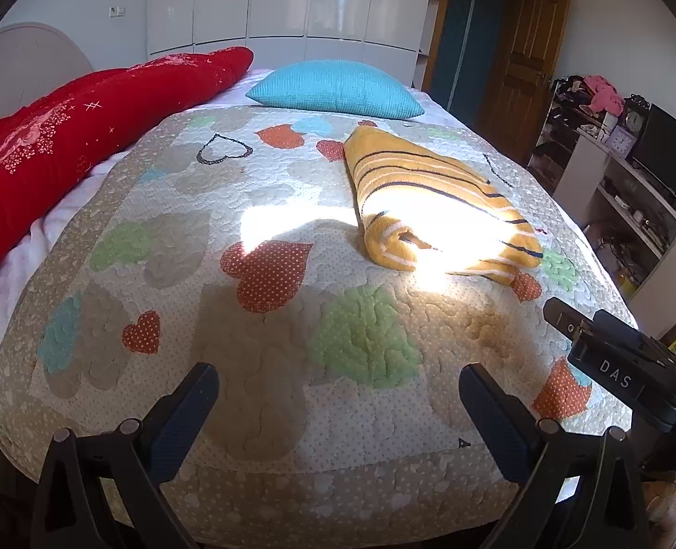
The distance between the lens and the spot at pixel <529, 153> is 1966 mm.
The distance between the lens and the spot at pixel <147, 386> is 165 mm.
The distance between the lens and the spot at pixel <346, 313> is 235 mm.
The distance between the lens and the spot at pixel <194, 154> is 437 mm.
